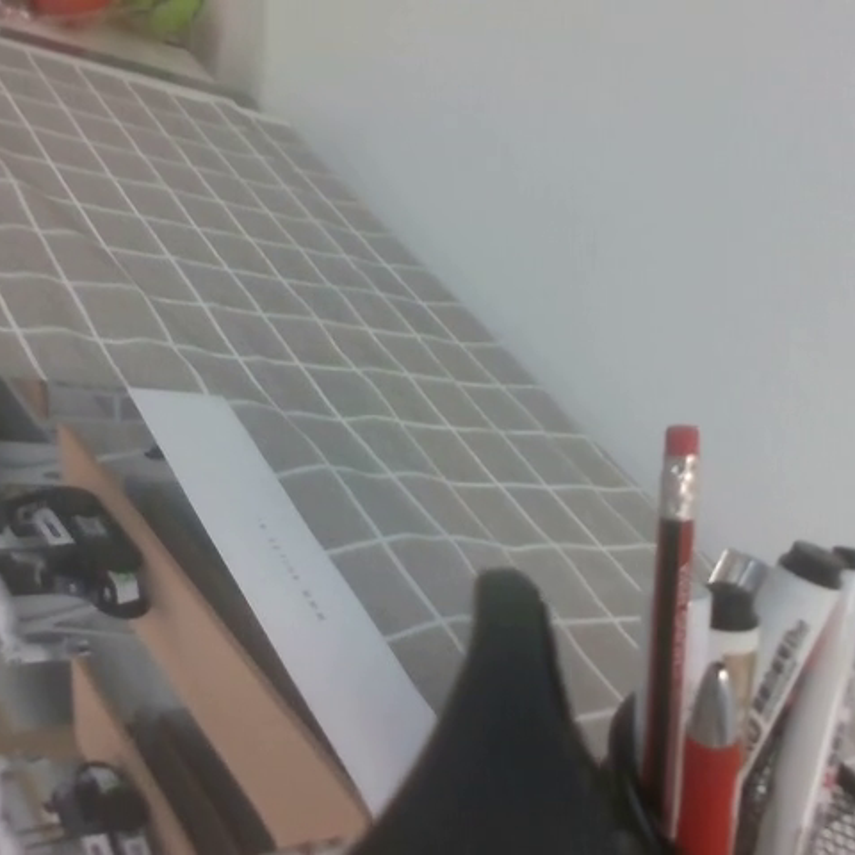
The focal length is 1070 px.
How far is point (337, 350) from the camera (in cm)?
60.0
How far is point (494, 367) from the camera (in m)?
0.688
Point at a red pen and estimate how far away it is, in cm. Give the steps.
Position in the image: (711, 765)
Edges: (683, 757), (739, 762)
Size in the image = √((739 - 683)² + (762 - 757)²) = 56 px
True size ≈ 1.1 cm
Depth = focal length × true size / size in the image = 1070 × 1.1 / 56 = 21.0 cm
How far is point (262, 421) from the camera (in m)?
0.491
